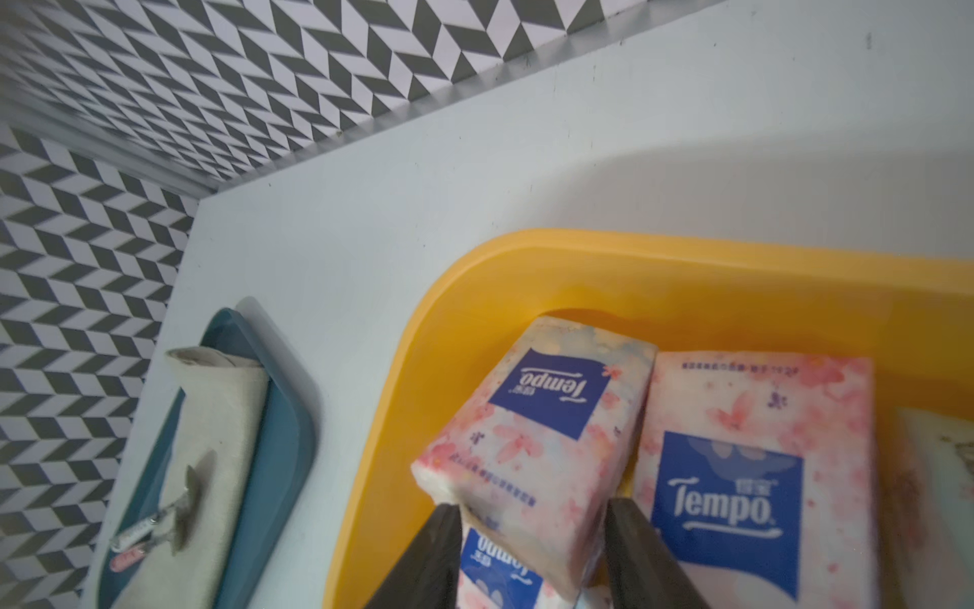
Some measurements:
Q1. Is the gripper more to the left than the yellow box located at (474,264) is?
1) Yes 2) No
A1. 2

Q2. How far forward must the end effector still travel before its fingertips draw even with the pink tissue pack located at (532,437)?
1) 0.020 meters 2) 0.009 meters
A2. 2

Q3. Work out how far the yellow box located at (474,264) is from the camera's viewpoint.
1) 0.196 meters 2) 0.102 meters 3) 0.053 meters 4) 0.377 meters
A3. 2

Q4. Work out how far left or right the pink tissue pack located at (532,437) is from the claw.
A4. Right by 0.004 meters.

